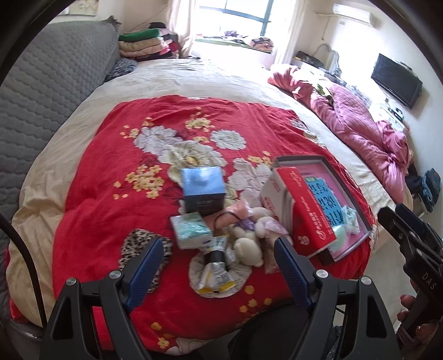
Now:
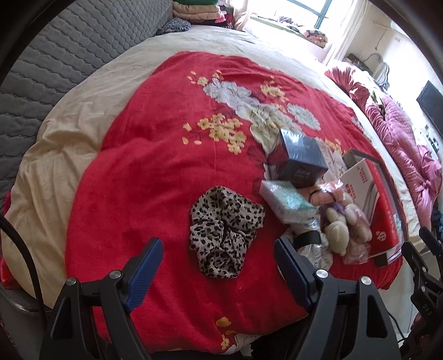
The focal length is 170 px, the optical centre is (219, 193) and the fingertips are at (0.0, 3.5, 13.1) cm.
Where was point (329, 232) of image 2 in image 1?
[235, 249]
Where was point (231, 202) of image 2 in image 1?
[144, 239]
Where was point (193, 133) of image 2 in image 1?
[122, 188]
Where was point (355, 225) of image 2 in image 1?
[265, 237]
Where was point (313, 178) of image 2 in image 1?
[220, 203]
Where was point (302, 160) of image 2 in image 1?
[198, 193]
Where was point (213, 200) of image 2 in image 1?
[135, 239]
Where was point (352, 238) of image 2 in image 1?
[270, 248]
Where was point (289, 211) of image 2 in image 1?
[181, 240]
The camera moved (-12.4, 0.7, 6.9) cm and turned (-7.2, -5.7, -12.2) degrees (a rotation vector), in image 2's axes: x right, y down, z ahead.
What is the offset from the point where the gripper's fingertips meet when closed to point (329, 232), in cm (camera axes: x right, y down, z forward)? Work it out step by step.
Same point in image 1: (235, 249)
Lens distortion: too large to triangulate
Estimated depth ≈ 20.3 cm
Right of the camera ≈ 15.8 cm
Down from the camera ≈ 5.5 cm
From the fingertips = (right, down, depth) - fingertips = (15.8, 5.5, 20.3) - (0.0, 3.5, 13.1) = (15.8, 2.0, 7.2) cm
Between the fingers? no
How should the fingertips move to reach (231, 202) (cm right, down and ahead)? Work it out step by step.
Same point in image 1: (144, 239)
Lens distortion: too large to triangulate
Estimated depth ≈ 20.6 cm
Right of the camera = (x - centre x) * depth / focal length = (231 - 219) * 20.6 / 170 = 1.5 cm
Down from the camera = (y - centre y) * depth / focal length = (202 - 193) * 20.6 / 170 = 1.1 cm
From the fingertips = (right, down, depth) - fingertips = (1.5, 1.1, 20.6) - (0.0, 3.5, 13.1) = (1.5, -2.4, 7.5) cm
Between the fingers? no
